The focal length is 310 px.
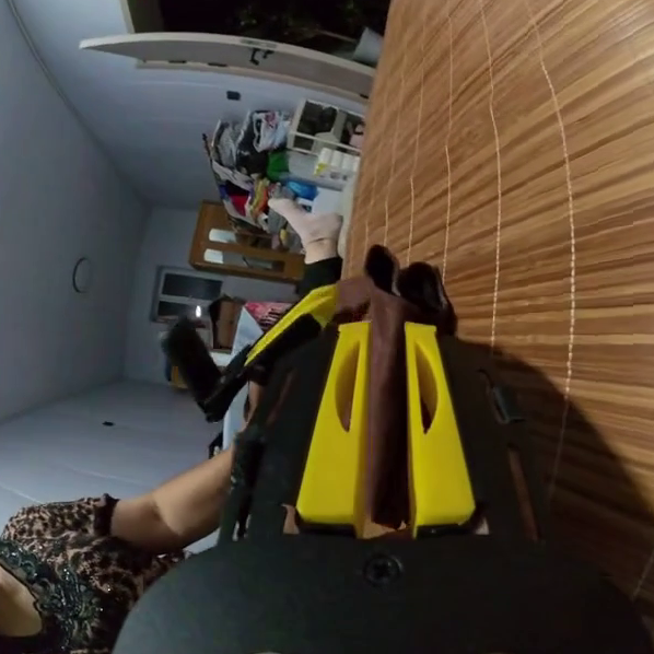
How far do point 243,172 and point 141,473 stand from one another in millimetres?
3283

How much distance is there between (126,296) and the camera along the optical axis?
561.5 centimetres

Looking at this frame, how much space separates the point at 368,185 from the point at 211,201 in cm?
543.8

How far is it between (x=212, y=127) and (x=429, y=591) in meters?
4.141

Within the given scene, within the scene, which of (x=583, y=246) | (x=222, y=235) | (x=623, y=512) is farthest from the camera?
(x=222, y=235)

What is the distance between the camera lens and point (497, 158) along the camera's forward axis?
20.0 centimetres

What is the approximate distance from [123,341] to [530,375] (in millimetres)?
7066

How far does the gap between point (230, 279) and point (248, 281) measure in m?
0.387

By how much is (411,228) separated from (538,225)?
201 mm

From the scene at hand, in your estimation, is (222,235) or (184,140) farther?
(222,235)

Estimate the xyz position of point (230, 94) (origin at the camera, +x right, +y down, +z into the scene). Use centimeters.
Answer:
(-108.4, -230.5, 254.4)

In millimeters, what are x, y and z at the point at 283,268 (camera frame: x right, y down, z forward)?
(-801, -1059, 5536)

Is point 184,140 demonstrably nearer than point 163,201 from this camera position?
Yes

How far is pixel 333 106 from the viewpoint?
8.267 feet

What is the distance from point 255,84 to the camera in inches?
93.72

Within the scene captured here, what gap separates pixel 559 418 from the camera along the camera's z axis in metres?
0.128

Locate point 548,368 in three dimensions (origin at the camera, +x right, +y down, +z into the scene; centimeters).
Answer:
(12.4, 2.3, 14.1)

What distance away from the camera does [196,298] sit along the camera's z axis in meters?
5.985

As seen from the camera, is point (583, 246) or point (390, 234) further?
point (390, 234)

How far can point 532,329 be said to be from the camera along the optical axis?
6.19 inches

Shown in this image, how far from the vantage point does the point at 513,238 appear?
17.9 centimetres

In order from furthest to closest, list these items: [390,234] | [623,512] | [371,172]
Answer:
[371,172] → [390,234] → [623,512]

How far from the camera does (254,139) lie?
9.018 ft
